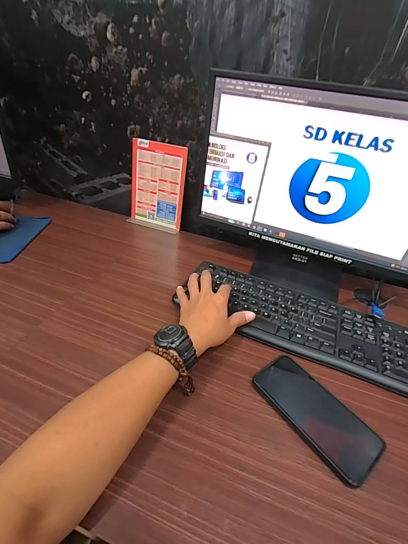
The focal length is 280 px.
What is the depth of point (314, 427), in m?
0.36
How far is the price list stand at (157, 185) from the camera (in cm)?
72.3
